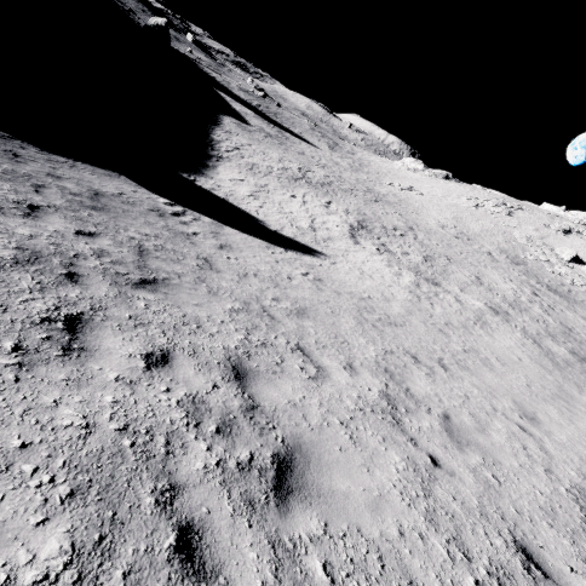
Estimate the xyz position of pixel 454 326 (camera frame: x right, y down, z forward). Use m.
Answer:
(6.37, 1.23, 15.62)

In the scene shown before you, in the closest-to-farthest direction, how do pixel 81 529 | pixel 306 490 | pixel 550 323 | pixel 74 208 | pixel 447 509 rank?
pixel 81 529 < pixel 306 490 < pixel 447 509 < pixel 74 208 < pixel 550 323

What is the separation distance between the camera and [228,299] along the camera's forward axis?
26.8ft

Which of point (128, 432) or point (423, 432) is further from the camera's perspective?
point (423, 432)

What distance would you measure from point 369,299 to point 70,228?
10282 mm

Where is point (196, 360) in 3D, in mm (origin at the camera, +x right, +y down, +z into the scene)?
(-1270, 858, 5171)

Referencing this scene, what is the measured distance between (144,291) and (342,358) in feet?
13.4

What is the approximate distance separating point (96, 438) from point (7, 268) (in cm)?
299

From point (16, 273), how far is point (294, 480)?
4.14 meters

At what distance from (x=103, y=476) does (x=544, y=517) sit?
231 inches

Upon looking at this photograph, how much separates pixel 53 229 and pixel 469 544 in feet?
25.0

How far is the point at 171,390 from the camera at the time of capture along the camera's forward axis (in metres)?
4.27

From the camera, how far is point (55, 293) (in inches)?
191

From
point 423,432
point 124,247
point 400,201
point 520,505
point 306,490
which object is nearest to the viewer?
point 306,490

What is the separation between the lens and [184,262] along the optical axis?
9.15m

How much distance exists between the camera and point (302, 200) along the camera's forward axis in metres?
27.3

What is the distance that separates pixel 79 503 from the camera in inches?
102

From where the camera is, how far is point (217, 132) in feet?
110

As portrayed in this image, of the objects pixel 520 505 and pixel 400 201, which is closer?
pixel 520 505

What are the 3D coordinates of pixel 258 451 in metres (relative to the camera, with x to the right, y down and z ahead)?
(-0.35, 1.57, 4.07)

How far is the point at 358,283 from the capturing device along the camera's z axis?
16.1 metres

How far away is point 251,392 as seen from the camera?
508cm

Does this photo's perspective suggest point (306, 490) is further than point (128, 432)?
Yes
